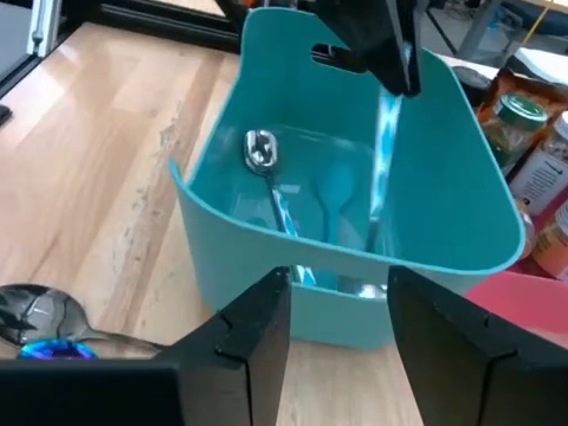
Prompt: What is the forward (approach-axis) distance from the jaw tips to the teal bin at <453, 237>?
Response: 5.6 inches

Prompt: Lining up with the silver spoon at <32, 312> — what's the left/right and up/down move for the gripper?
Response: left: 6.4 inches, then down: 2.8 inches

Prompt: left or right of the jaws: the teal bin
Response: right

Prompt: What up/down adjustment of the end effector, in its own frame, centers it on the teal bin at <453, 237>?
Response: down: 2.0 inches

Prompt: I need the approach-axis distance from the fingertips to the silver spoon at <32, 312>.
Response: 3.3 inches

